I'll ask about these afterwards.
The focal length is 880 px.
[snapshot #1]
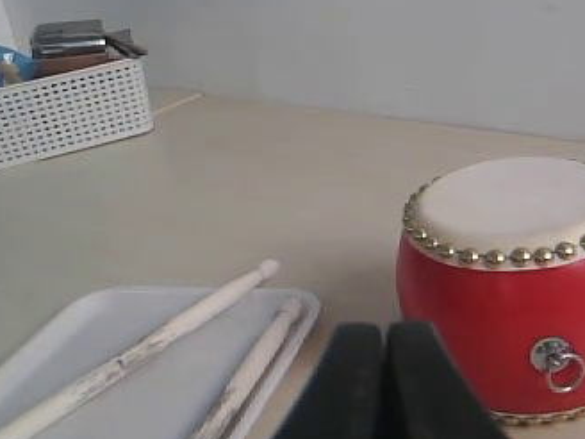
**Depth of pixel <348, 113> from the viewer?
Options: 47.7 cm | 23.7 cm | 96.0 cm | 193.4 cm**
96.0 cm

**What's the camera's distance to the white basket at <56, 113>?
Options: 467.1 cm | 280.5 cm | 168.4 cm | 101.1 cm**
101.1 cm

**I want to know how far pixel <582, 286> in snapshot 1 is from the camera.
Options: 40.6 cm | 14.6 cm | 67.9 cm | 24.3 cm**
40.6 cm

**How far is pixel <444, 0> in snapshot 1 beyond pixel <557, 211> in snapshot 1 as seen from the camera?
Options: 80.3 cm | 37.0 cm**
37.0 cm

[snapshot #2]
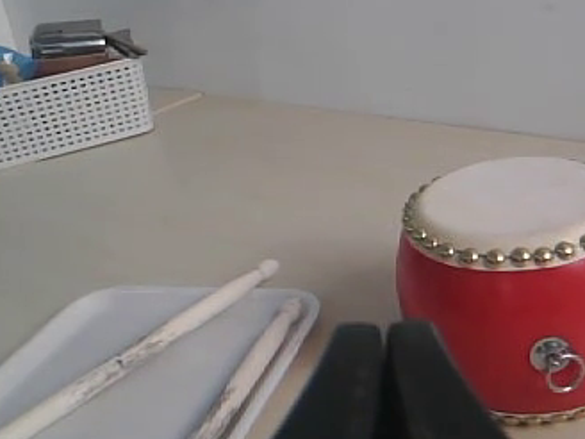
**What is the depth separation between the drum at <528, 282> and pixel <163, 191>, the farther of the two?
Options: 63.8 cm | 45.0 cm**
45.0 cm

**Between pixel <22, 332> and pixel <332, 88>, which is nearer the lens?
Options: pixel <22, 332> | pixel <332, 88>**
pixel <22, 332>

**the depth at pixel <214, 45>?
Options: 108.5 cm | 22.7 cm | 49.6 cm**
108.5 cm

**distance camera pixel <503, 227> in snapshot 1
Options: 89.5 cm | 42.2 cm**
42.2 cm

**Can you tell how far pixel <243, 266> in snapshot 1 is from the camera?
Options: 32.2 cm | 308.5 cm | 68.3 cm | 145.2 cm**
68.3 cm

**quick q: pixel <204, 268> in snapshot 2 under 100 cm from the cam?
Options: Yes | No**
Yes

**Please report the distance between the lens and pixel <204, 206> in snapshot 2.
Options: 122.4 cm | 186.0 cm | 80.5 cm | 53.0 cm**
80.5 cm

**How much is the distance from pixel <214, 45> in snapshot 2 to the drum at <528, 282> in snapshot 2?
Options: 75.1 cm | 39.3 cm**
75.1 cm

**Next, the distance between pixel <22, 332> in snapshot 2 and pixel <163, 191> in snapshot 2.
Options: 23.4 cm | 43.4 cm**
23.4 cm

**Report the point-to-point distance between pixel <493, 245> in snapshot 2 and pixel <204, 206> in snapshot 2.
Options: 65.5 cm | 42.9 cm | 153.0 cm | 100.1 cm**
42.9 cm

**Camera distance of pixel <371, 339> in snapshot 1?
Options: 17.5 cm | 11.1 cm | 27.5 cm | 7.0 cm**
11.1 cm

